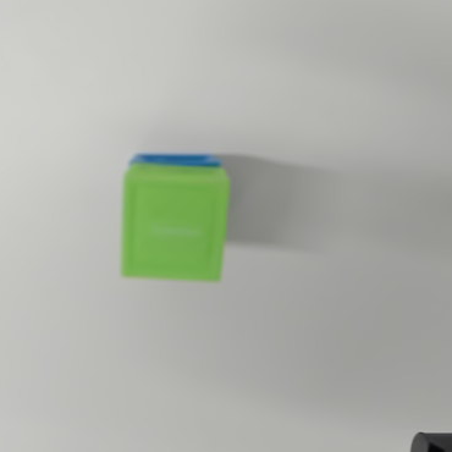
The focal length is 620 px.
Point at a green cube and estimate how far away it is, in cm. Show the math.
Position in the image: (176, 204)
Opposite edges: (123, 219), (226, 223)
Apparent span = sqrt((226 - 123)**2 + (223 - 219)**2) = 103 px
Actual span ~ 5.3 cm
Depth = focal length * actual span / apparent span = 620 * 5.3 / 103 = 31.9 cm
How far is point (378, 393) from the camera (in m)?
0.460
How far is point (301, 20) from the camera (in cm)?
39.0
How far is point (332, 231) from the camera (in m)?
0.426
